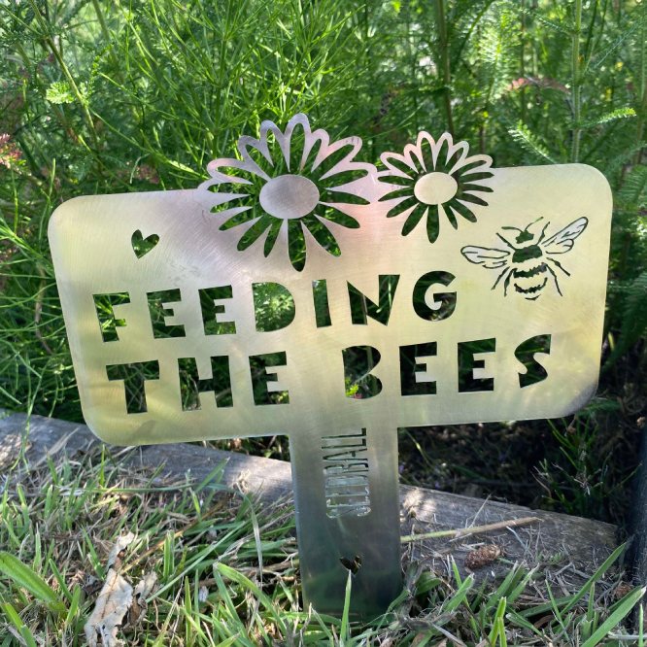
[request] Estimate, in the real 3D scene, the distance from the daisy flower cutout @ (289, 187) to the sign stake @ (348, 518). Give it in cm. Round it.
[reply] 11 centimeters
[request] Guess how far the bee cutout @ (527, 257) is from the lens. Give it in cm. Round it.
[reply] 31 centimeters
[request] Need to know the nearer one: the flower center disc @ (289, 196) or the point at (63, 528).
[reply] the flower center disc @ (289, 196)
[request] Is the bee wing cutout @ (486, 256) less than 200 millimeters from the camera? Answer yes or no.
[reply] no
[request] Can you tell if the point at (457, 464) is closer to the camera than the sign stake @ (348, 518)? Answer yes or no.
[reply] no
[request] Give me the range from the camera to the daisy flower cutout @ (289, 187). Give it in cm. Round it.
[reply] 30 centimeters
